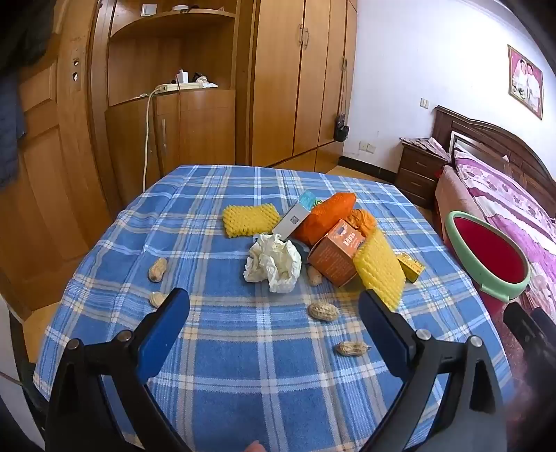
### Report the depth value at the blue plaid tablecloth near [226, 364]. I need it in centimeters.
14.7 cm or so.

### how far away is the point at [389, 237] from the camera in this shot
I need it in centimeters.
I'd say 30.6 cm.

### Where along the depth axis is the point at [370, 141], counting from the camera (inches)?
Somewhere near 77.3 in.

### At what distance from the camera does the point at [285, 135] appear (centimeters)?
Somewhere near 110.6 cm.

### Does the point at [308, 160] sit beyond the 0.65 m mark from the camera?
yes

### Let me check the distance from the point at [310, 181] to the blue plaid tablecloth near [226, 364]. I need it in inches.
They're about 15.4 in apart.

